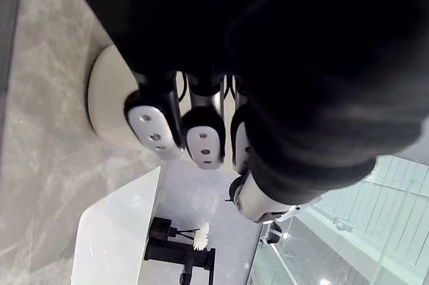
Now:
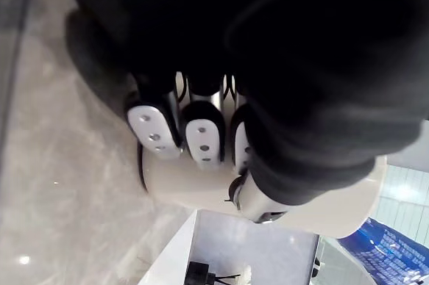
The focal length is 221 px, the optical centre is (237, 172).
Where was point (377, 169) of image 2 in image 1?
hidden
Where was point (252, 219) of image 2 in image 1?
on the gripper
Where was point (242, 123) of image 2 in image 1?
on the gripper
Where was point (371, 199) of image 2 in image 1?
hidden
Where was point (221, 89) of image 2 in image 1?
on the gripper
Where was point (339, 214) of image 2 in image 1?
hidden
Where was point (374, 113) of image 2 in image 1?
on the gripper
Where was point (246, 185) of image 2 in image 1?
on the gripper
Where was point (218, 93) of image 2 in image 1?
on the gripper
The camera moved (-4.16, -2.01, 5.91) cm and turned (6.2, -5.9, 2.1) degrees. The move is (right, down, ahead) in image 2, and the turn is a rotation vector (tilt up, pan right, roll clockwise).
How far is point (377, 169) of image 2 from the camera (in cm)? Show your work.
In image 1: hidden, so can't triangulate
Estimated depth ≈ 11.8 cm
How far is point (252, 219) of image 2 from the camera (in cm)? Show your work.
In image 1: it moves with the camera, so can't triangulate
Estimated depth ≈ 11.4 cm
